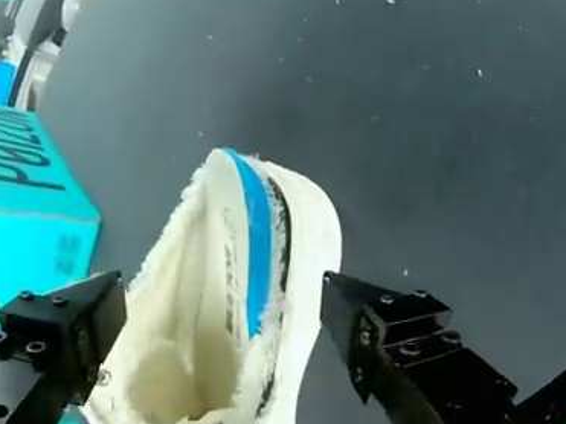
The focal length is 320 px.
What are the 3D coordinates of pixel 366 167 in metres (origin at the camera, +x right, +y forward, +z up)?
(0.042, 0.156, 0.021)

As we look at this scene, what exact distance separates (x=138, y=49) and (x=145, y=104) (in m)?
0.076

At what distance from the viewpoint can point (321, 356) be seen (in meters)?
0.162

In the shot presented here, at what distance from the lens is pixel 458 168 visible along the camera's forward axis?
5.24 inches

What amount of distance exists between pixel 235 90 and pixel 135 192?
0.414 feet

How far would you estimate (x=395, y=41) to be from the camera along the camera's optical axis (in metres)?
0.148

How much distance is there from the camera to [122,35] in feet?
0.970

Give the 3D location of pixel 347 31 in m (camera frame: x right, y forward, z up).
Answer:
(0.041, 0.162, 0.101)

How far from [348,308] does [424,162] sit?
0.085 metres

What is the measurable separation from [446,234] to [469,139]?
0.044m

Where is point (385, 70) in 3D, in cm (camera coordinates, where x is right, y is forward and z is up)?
(5.6, 15.2, 7.1)

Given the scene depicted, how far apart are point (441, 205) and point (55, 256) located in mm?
312

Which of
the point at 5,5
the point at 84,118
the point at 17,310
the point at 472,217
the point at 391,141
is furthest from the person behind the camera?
the point at 5,5

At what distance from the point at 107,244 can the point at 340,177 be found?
0.228 m

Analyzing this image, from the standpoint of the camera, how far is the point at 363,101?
158mm

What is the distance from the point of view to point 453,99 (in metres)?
0.133

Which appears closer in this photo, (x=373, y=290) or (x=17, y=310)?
(x=17, y=310)

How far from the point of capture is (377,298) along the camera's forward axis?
0.088 metres

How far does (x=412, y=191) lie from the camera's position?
5.68 inches

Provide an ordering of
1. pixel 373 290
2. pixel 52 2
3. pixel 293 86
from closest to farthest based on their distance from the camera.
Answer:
pixel 373 290 < pixel 293 86 < pixel 52 2

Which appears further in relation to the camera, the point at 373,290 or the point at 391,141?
the point at 391,141

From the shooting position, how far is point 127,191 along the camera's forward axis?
10.22 inches

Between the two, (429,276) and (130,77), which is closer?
(429,276)
